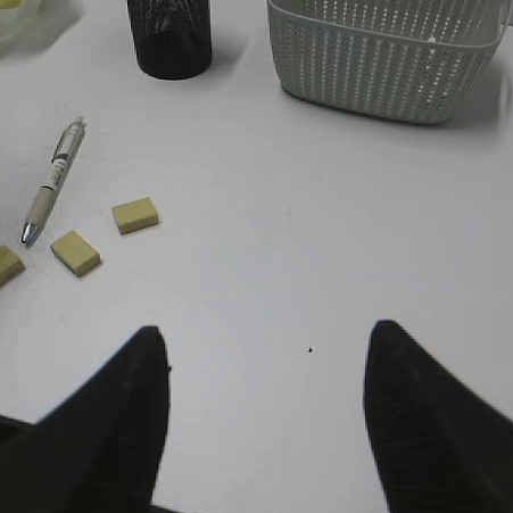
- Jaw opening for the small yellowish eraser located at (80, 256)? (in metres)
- Roughly 0.020 meters.
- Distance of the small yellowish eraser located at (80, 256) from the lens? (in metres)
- It's 0.394 meters away.
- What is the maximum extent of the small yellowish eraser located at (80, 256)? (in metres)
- Probably 0.033 meters.
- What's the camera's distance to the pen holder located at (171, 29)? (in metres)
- Approximately 0.506 meters.
